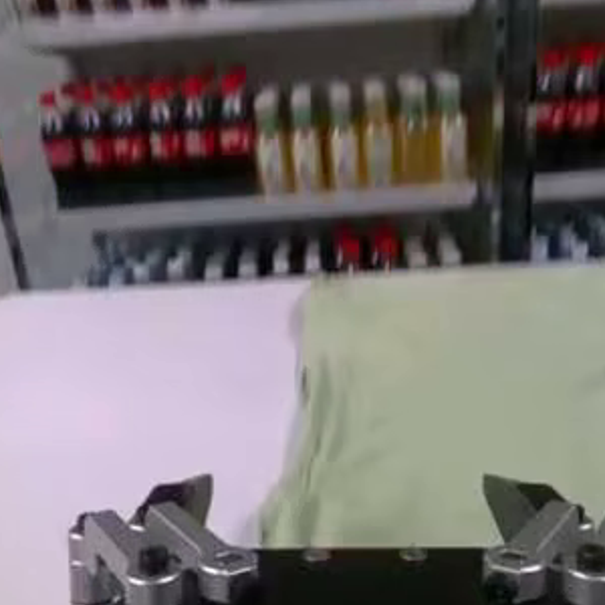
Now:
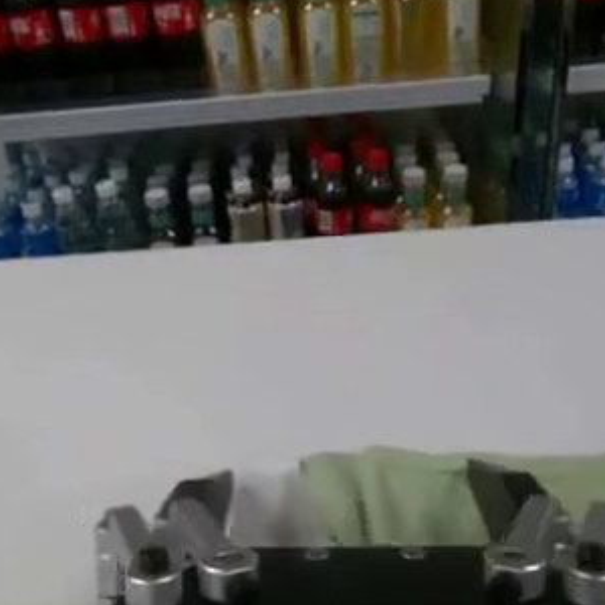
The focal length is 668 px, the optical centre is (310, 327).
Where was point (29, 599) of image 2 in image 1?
[180, 401]
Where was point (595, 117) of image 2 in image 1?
[571, 219]
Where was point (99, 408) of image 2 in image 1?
[204, 342]
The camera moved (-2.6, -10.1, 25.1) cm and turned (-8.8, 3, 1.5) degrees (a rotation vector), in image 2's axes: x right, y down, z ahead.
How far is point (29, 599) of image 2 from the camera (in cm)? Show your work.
Match in image 1: (180, 401)
Lens distortion: small
Corrected for the turn = (180, 401) rotated by (8.8, -3, -1.5) degrees = (145, 302)
Shift in y = 302 - 599 = -297 px
Pixels from centre = 302 - 327 = -25 px
Depth = (focal length * move down - pixels from centre * move ahead) / shift = (668 * (-10.1) - (-25) * 25.1) / (-297) = (-6746.8 - (-627.5)) / (-297) = -6119.3 / (-297) = 20.6 cm
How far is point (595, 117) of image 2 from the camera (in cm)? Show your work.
Match in image 1: (571, 219)
Lens distortion: small
Corrected for the turn = (571, 219) rotated by (8.8, -3, -1.5) degrees = (536, 107)
Shift in x = 536 - 595 = -59 px
Pixels from centre = 536 - 310 = 226 px
Depth = (focal length * move right - pixels from centre * move ahead) / shift = (668 * (-2.6) - 226 * 25.1) / (-59) = (-1736.8 - 5672.6) / (-59) = -7409.4 / (-59) = 125.6 cm
